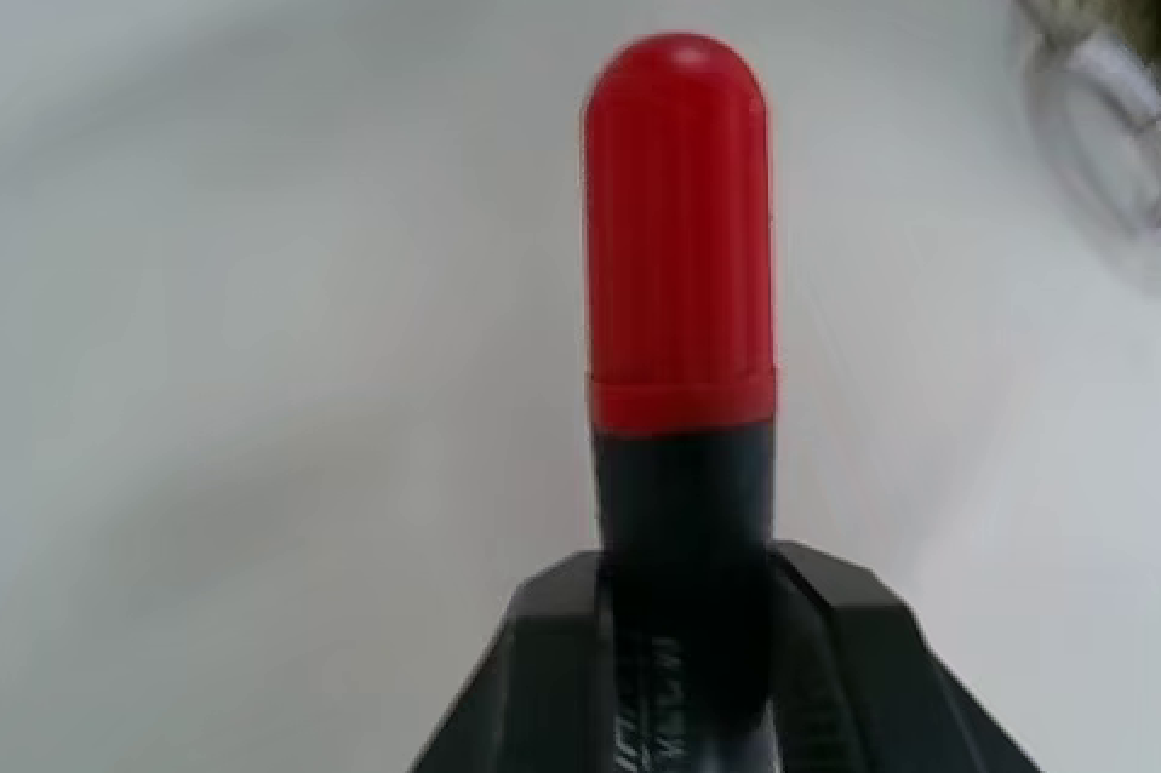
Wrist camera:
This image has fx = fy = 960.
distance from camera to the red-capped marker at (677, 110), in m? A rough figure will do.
It's about 0.08 m away.
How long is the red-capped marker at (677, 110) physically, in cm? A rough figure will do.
It's 3 cm long.
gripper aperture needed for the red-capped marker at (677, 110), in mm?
About 16 mm, judging by the image.
